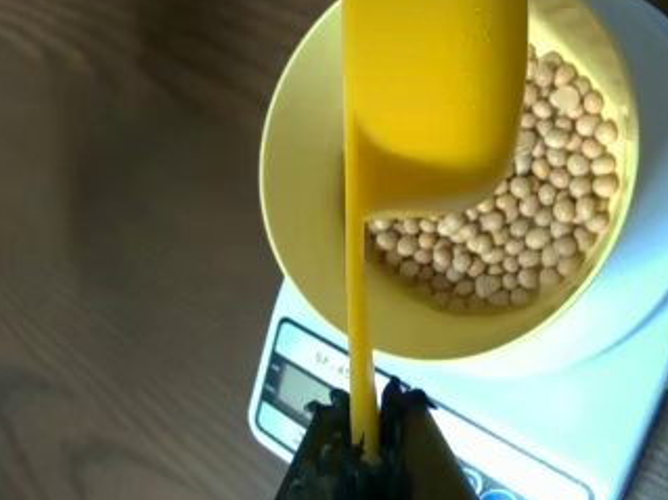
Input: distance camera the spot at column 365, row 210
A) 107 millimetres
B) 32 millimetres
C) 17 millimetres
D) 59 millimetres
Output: A) 107 millimetres
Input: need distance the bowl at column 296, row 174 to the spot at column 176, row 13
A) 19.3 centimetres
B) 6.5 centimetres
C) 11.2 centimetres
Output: A) 19.3 centimetres
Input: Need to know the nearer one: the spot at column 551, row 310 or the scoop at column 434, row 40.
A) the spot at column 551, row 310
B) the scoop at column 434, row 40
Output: B) the scoop at column 434, row 40
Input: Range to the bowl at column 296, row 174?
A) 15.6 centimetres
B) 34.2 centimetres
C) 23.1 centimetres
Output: C) 23.1 centimetres
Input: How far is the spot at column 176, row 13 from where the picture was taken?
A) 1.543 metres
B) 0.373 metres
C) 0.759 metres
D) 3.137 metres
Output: B) 0.373 metres
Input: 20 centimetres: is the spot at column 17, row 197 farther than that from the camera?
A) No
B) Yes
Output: B) Yes
